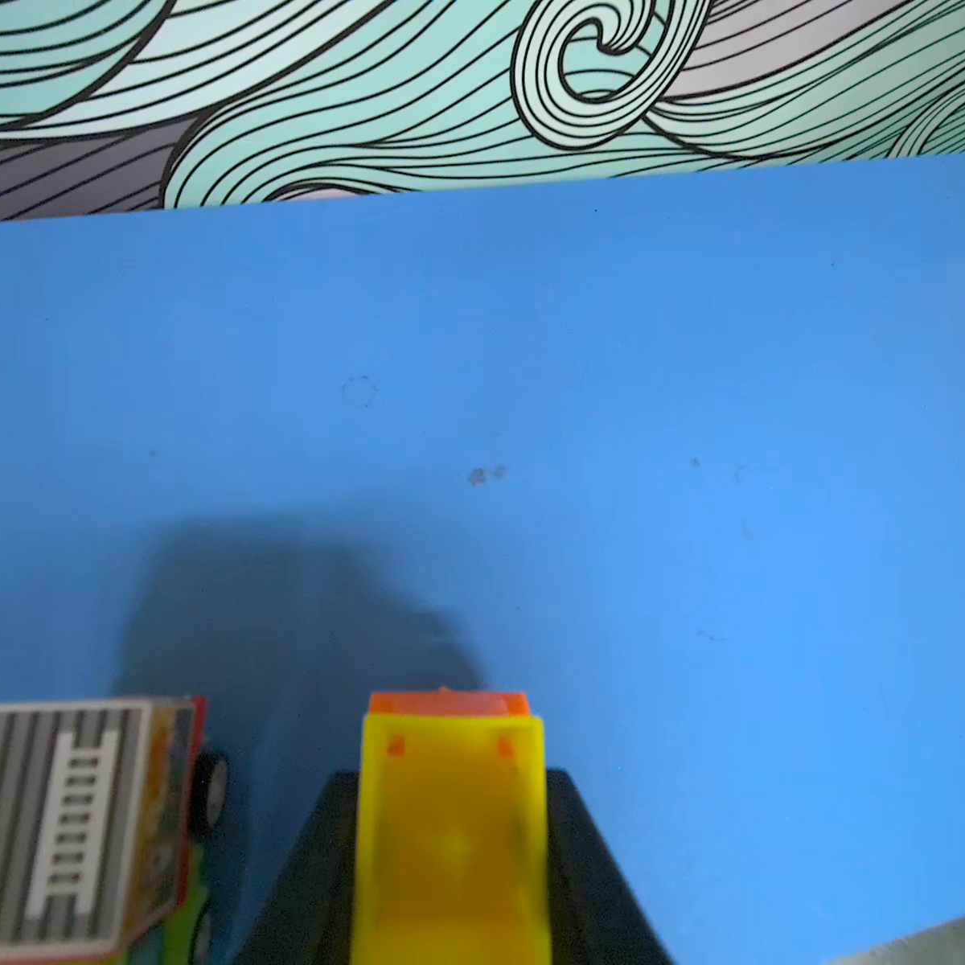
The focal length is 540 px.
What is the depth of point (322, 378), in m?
0.142
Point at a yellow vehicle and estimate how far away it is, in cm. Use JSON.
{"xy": [449, 843], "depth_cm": 7.7}
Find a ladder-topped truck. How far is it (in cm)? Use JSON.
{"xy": [54, 827], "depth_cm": 7.3}
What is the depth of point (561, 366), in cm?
15.0
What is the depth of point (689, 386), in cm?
15.2
